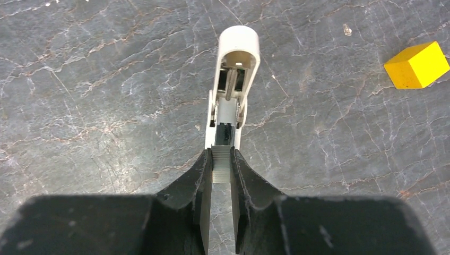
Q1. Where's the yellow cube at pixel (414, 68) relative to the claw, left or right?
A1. right

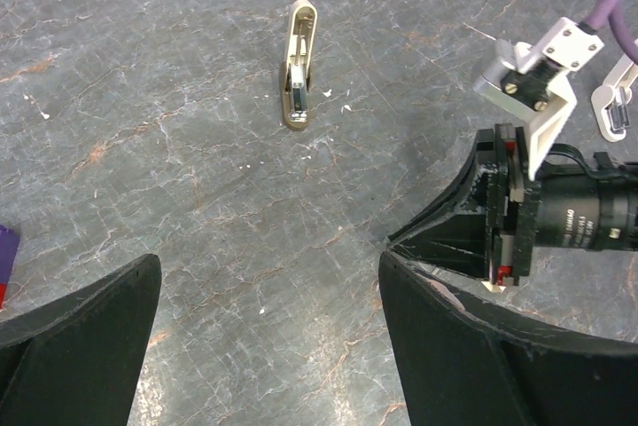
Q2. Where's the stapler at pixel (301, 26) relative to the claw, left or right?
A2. right

